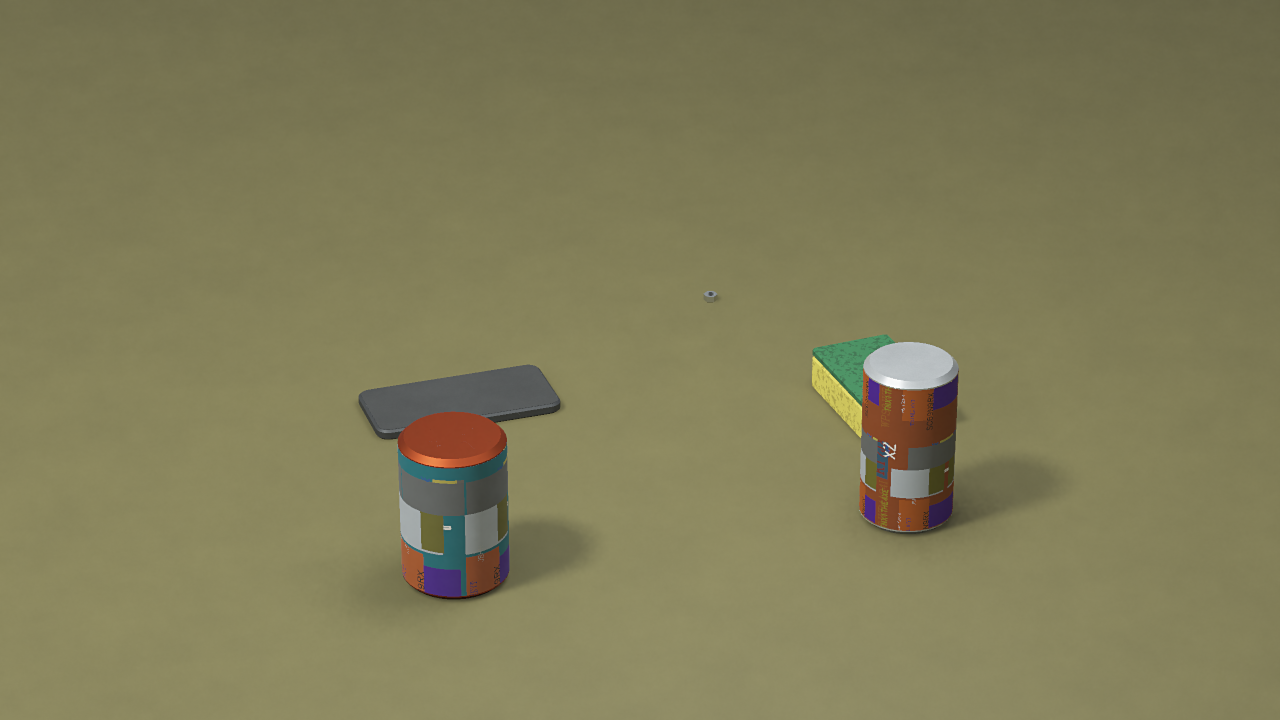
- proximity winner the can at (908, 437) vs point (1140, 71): The can at (908, 437).
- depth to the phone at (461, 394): 2.8 meters.
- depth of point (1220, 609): 2.6 meters.
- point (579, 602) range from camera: 2.6 meters.
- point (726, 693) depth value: 2.5 meters.
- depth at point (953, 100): 3.3 meters.
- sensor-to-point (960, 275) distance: 3.0 meters.
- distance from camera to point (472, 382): 2.8 meters.
